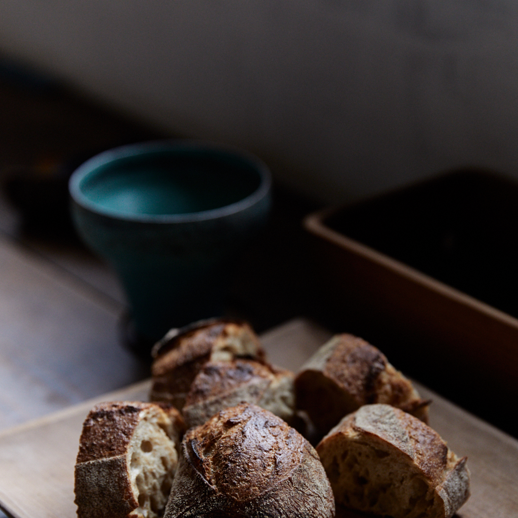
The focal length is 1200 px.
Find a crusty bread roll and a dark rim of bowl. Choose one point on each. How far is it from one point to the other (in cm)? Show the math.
Crusty bread roll: pixel (245, 494), depth ≈ 54.5 cm
Dark rim of bowl: pixel (159, 148), depth ≈ 81.7 cm
Offset in the image plane ≈ 22.5 cm
Depth offset = 81.7 − 54.5 = 27.2 cm
Total distance = √(offset in the image plane² + depth offset²) = √(22.5² + 27.2²) = 35.3 cm
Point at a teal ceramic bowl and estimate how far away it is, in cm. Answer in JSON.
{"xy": [170, 224], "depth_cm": 70.4}
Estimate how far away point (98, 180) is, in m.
0.789
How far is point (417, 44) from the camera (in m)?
0.821
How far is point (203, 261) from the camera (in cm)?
73.2
